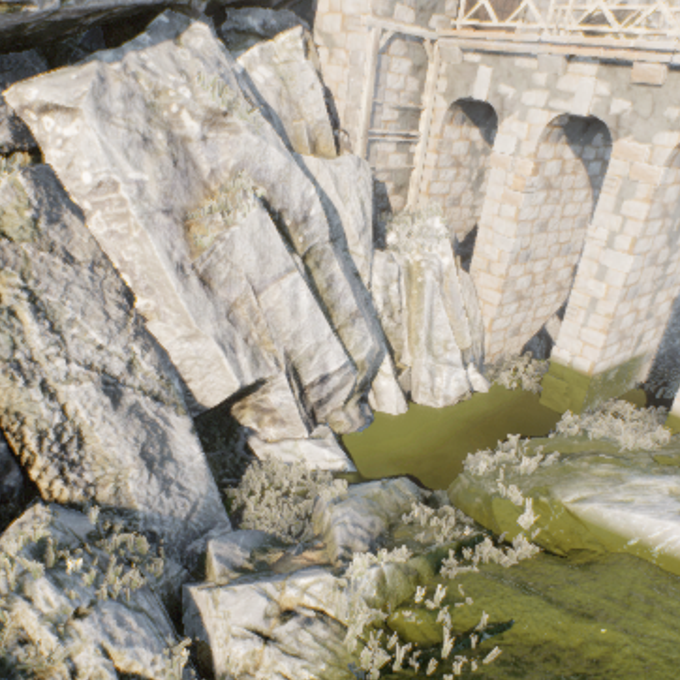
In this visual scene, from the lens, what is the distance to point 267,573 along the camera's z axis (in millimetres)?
9020

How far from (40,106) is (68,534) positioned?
692cm

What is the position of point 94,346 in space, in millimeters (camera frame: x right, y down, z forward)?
(-3956, 138, 9873)

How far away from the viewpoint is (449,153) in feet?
55.8

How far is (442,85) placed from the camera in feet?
52.9

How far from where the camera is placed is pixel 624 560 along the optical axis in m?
8.61

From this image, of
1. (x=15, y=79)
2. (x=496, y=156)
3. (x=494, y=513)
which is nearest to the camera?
(x=494, y=513)

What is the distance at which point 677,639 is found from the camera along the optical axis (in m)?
7.46

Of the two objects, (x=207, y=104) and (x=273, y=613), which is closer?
(x=273, y=613)

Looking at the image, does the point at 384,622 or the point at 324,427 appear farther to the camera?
the point at 324,427

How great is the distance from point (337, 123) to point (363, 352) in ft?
20.7

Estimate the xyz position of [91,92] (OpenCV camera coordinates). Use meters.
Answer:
(-4.09, -4.04, 10.32)

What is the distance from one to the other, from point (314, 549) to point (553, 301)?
11.8 m

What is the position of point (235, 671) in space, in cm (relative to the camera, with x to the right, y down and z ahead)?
(-129, 415, 731)

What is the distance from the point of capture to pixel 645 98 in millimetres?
12388

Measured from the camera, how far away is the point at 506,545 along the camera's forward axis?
955 centimetres

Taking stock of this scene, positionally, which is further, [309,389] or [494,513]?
[309,389]

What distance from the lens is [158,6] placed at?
11.6 meters

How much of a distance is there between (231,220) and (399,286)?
5.57 meters

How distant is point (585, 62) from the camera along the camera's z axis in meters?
13.2

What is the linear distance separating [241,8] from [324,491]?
36.5 feet

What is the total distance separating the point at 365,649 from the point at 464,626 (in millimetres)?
1563

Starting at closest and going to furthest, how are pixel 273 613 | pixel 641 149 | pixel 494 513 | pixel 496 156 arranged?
pixel 273 613 < pixel 494 513 < pixel 641 149 < pixel 496 156
